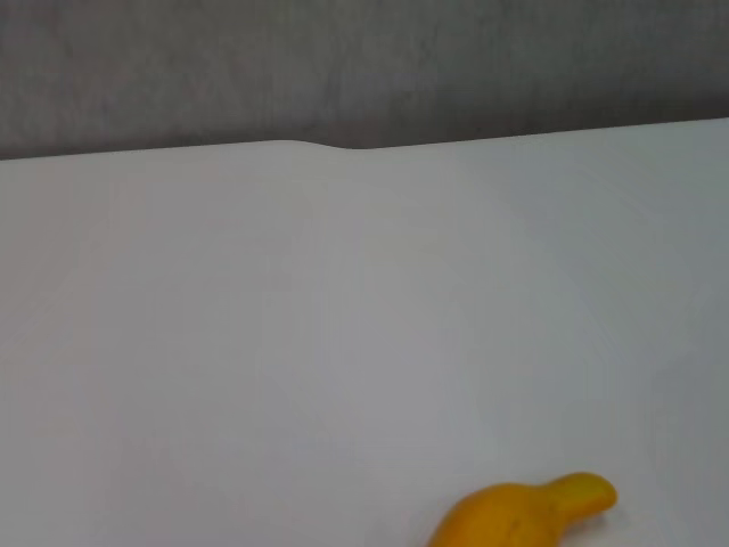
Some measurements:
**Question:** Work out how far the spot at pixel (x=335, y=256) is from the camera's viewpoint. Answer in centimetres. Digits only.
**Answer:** 39.3

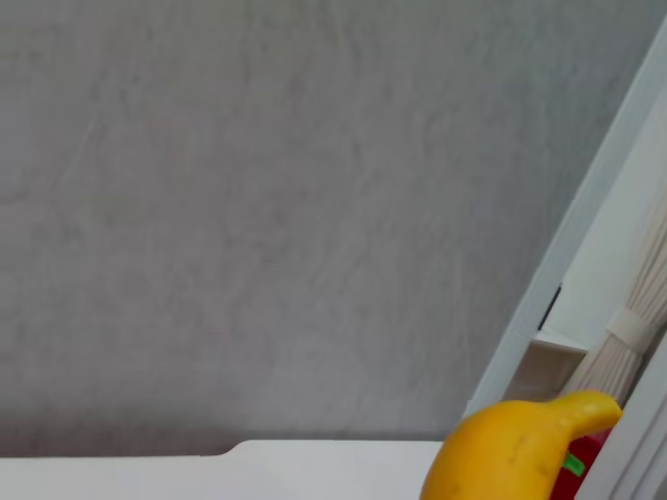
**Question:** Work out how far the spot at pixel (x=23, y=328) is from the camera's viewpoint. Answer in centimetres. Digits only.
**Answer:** 45.9

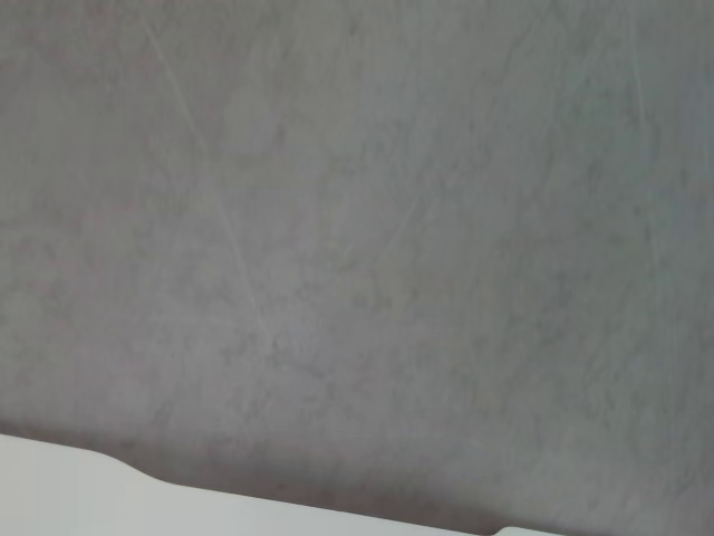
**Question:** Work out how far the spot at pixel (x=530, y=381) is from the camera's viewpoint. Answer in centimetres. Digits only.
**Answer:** 60.9

